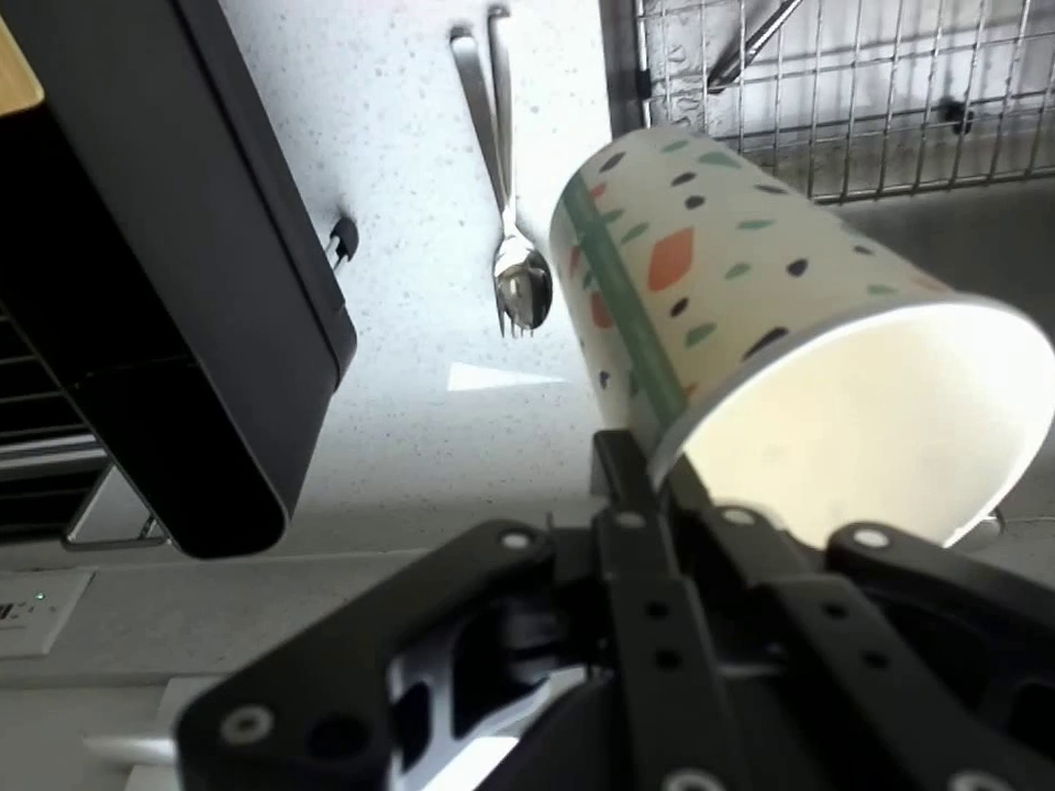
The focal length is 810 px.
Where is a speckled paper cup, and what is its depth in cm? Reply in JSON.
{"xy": [744, 258], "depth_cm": 15.6}
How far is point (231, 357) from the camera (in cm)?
30.9
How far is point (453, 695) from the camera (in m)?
0.114
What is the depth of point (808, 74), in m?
0.607
